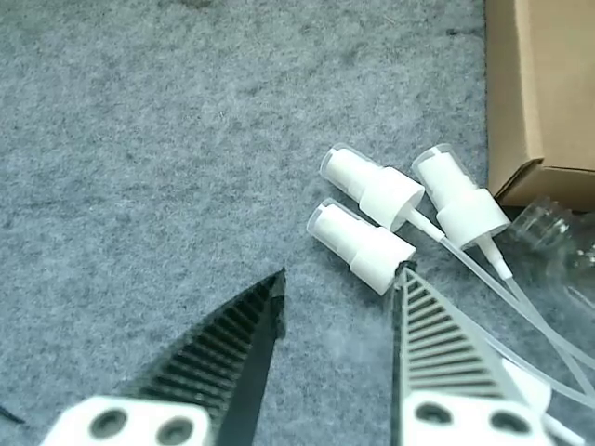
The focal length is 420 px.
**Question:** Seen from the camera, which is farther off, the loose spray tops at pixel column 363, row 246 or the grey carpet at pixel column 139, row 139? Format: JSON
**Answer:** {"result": "grey carpet"}

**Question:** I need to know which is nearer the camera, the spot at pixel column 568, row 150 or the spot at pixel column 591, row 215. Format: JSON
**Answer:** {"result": "spot at pixel column 568, row 150"}

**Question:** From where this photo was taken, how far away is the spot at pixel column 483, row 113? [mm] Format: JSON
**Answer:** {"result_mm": 190}

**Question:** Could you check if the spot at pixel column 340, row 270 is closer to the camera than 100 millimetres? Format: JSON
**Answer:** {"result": false}

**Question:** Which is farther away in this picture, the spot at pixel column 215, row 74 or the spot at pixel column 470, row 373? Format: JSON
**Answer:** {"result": "spot at pixel column 215, row 74"}

